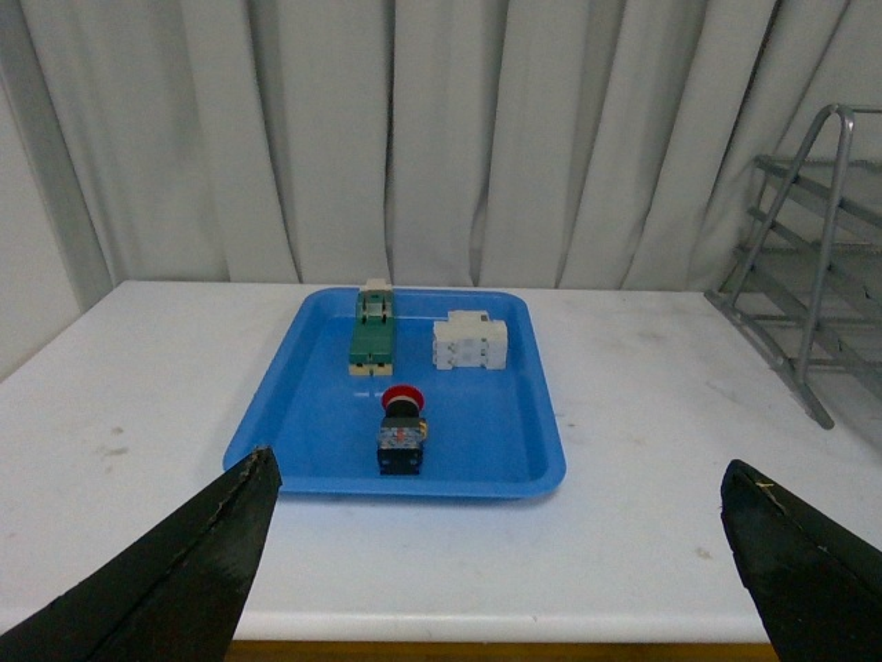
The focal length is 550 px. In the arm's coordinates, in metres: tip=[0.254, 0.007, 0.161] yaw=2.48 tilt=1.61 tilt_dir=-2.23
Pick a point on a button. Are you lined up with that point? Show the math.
Button: at (400, 429)
Where the gripper would land if lowered vertically: below the picture
Gap right in the picture: about -0.036 m
Gap up in the picture: about 0.286 m
Picture right, in the arm's axes = (cos(yaw), sin(yaw)) = (cos(2.48), sin(2.48)) = (-0.789, 0.614)
Picture up, in the arm's axes = (-sin(yaw), cos(yaw)) = (-0.614, -0.789)
Move = gap right * picture right + gap up * picture up = -0.036 * (-0.789, 0.614) + 0.286 * (-0.614, -0.789) = (-0.147, -0.248) m
Goal = tip + move = (0.254, 0.007) + (-0.147, -0.248) = (0.107, -0.241) m
Distance to move = sqrt((-0.147)^2 + (-0.248)^2) = 0.288 m
Lined up (within 0.02 m)? 0.288 >= 0.02, so no
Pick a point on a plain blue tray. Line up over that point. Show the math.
Plain blue tray: at (498, 429)
Where the gripper would land if lowered vertically: below the picture
Gap right in the picture: about 0.050 m
Gap up in the picture: about 0.329 m
Picture right, in the arm's axes = (cos(yaw), sin(yaw)) = (cos(2.48), sin(2.48)) = (-0.789, 0.614)
Picture up, in the arm's axes = (-sin(yaw), cos(yaw)) = (-0.614, -0.789)
Move = gap right * picture right + gap up * picture up = 0.050 * (-0.789, 0.614) + 0.329 * (-0.614, -0.789) = (-0.241, -0.229) m
Goal = tip + move = (0.254, 0.007) + (-0.241, -0.229) = (0.013, -0.222) m
Distance to move = sqrt((-0.241)^2 + (-0.229)^2) = 0.332 m
Already lined up (within 0.02 m)? 0.332 >= 0.02, so no
